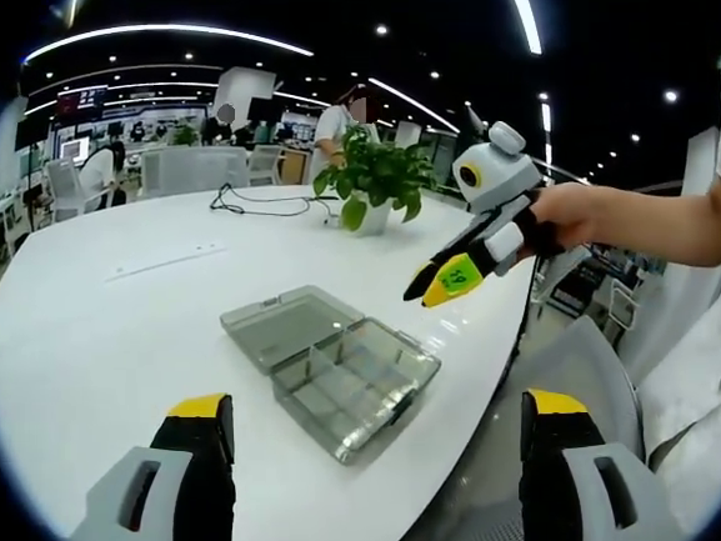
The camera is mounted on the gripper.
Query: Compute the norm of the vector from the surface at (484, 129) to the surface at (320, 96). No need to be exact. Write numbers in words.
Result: Four hundred twenty-seven centimetres.
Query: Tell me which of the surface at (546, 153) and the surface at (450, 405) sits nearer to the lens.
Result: The surface at (450, 405).
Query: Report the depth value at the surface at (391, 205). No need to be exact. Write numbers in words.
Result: Seventy-nine centimetres.
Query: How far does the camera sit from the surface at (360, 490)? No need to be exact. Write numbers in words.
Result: Seventeen centimetres.
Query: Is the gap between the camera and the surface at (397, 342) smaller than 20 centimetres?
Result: No.
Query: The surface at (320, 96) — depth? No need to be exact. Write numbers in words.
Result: Four hundred seventy-four centimetres.
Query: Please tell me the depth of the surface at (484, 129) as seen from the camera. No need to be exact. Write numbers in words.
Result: One hundred eighty-eight centimetres.
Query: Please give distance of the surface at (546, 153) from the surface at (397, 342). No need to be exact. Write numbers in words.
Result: Five hundred ninety-four centimetres.
